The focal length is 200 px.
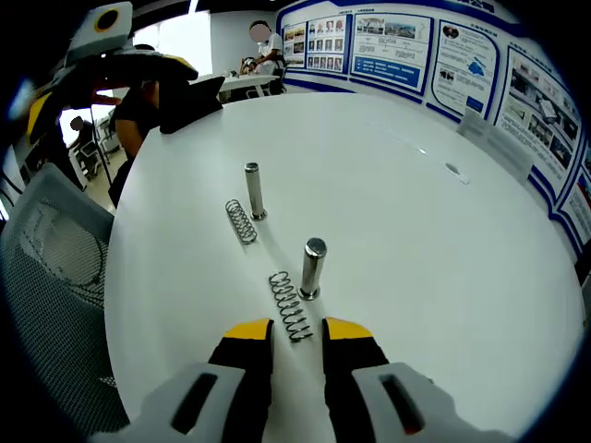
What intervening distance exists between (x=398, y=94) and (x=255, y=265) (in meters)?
2.506

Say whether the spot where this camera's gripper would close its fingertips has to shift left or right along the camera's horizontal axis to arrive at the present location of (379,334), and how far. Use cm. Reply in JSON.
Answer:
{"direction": "right", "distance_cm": 5.3}

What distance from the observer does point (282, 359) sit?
0.106 m

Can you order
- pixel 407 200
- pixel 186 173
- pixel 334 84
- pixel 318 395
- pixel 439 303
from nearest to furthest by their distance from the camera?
1. pixel 318 395
2. pixel 439 303
3. pixel 407 200
4. pixel 186 173
5. pixel 334 84

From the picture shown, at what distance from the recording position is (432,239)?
176 millimetres

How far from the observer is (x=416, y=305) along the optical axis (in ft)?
0.425

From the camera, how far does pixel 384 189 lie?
23.0 cm

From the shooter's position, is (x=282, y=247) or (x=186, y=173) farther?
(x=186, y=173)

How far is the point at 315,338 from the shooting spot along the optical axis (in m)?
0.117

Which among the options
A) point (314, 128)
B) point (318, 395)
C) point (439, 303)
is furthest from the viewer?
point (314, 128)

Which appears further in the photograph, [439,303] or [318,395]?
[439,303]

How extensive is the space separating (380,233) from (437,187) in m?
0.167

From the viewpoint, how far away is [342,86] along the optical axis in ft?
7.564

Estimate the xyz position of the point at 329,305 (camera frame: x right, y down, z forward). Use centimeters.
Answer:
(2.2, 5.6, 13.4)

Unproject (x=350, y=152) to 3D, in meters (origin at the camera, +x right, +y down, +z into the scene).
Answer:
(0.084, -0.125, 0.295)

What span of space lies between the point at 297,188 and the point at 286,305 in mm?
136

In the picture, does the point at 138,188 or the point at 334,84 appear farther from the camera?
the point at 334,84

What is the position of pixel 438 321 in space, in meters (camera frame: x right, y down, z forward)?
(0.115, 0.077, 0.117)

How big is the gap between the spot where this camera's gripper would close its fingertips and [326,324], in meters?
0.029

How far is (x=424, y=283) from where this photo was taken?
5.60 inches

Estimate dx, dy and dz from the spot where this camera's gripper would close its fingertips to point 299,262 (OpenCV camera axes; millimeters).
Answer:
(-3, -34, 32)

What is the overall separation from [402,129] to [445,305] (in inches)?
18.93

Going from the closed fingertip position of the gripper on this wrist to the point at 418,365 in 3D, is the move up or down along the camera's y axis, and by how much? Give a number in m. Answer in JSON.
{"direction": "down", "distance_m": 0.039}

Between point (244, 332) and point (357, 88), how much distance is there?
9.735ft

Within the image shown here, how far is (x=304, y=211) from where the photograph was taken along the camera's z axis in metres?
0.198

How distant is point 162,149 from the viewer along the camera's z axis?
329 millimetres

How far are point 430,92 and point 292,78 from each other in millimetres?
2947
